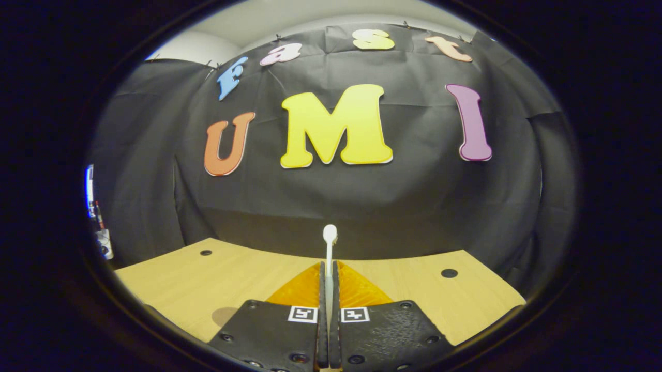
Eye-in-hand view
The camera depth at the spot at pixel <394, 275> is 16 inches.
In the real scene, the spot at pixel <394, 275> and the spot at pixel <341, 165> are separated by 16 inches, point to point.
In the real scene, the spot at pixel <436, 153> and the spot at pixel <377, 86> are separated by 13 inches, point to point.
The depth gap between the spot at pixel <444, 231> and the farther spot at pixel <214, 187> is 6 inches.
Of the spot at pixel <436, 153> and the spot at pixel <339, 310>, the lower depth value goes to the spot at pixel <339, 310>.
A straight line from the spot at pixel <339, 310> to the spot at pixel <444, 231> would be 20 inches long.
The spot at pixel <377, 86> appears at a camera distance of 18 inches.
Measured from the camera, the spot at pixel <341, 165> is 19 inches away.
